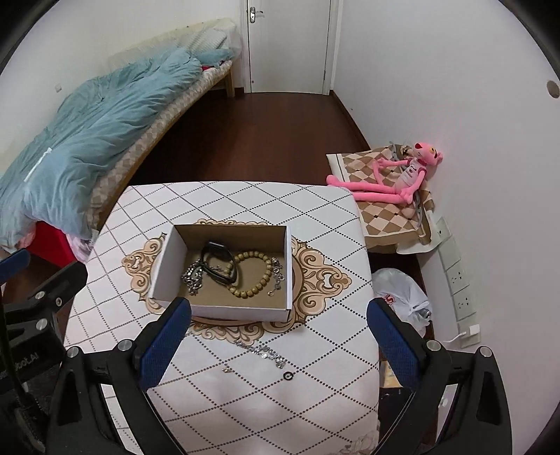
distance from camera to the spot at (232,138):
1.385 meters.
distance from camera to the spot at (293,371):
0.251 meters.
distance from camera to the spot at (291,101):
1.821 meters.
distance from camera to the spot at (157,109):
0.685 meters.
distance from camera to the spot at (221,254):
0.335 meters.
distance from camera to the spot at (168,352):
0.076 meters.
